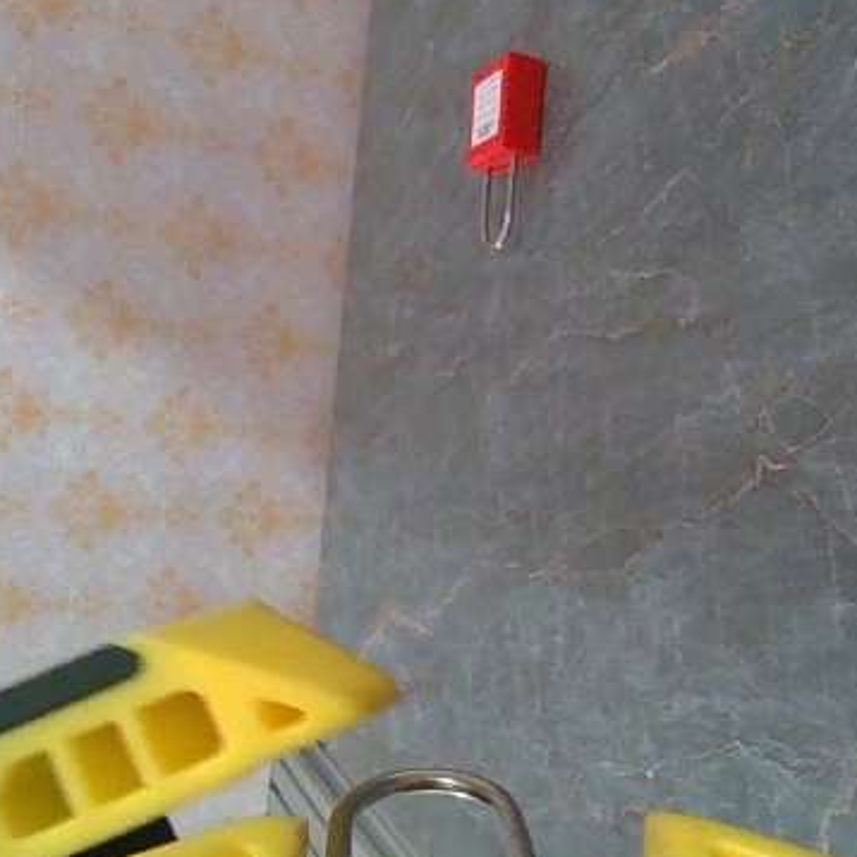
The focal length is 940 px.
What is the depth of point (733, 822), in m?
0.302
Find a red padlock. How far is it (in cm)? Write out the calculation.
Location: (511, 84)
Edge pixels: (494, 247), (511, 54)
Size in the image = √((511 - 494)² + (247 - 54)²) = 194 px
Actual size ≈ 8.8 cm
Depth = focal length × actual size / size in the image = 940 × 8.8 / 194 = 42.6 cm
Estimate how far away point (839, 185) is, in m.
0.275
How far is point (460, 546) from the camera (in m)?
0.490
